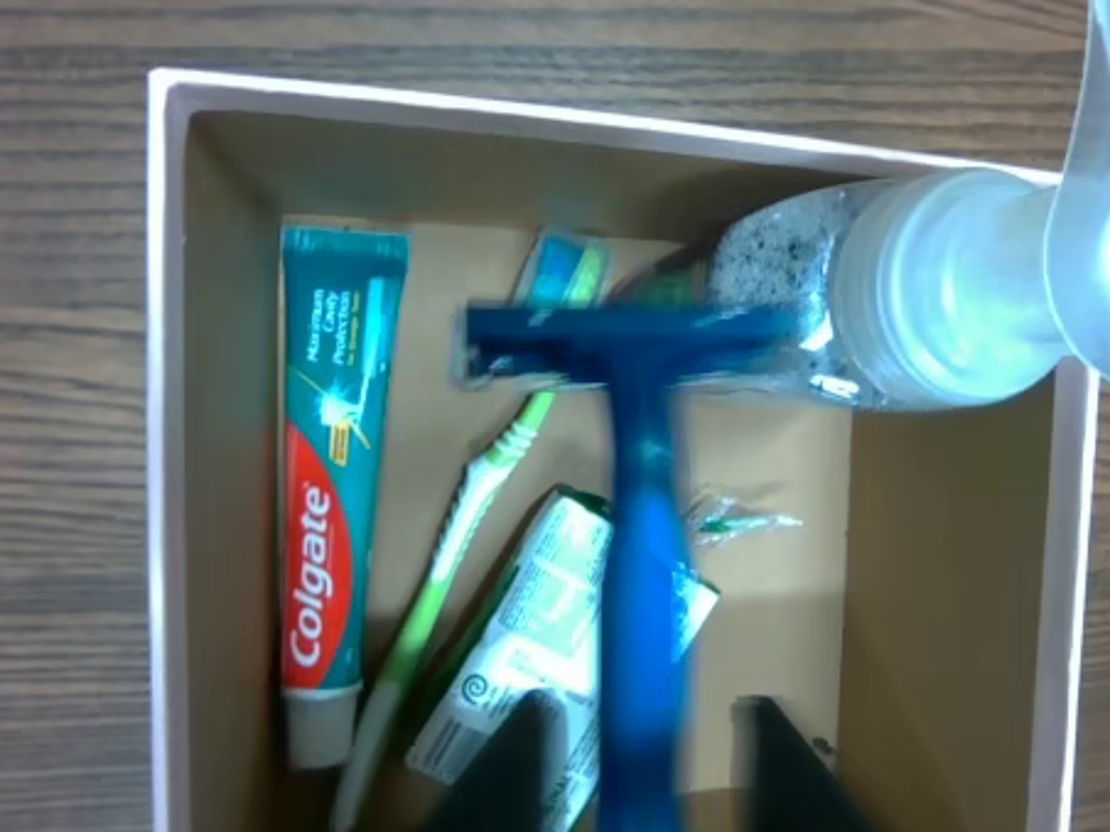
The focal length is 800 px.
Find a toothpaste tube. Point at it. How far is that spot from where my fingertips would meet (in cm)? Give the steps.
Where the fingertips would meet: pixel (646, 726), depth ≈ 9.5 cm
Toothpaste tube: pixel (342, 261), depth ≈ 21.5 cm
Ahead = object depth − fingertip depth = 21.5 − 9.5 = 12.0 cm
Right of the fingertips ≈ -8.3 cm
Down from the fingertips ≈ -8.3 cm
Total distance = √(ahead² + right² + down²) = √(12.0² + (-8.3)² + (-8.3)²) = 16.8 cm
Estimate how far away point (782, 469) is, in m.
0.266
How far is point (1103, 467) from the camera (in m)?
0.303
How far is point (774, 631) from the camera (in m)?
0.270
